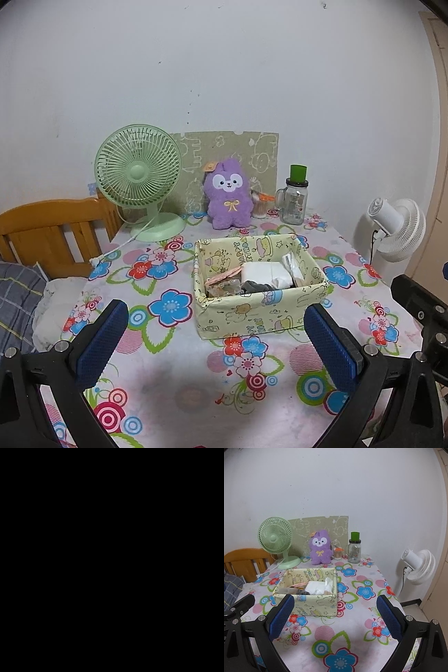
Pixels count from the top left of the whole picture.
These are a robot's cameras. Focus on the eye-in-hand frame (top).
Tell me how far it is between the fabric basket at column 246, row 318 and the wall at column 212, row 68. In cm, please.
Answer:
Around 68.6 centimetres.
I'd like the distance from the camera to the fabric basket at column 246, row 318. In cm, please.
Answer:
Around 27.5 centimetres.
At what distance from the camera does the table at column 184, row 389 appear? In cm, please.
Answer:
Around 21.7 centimetres.
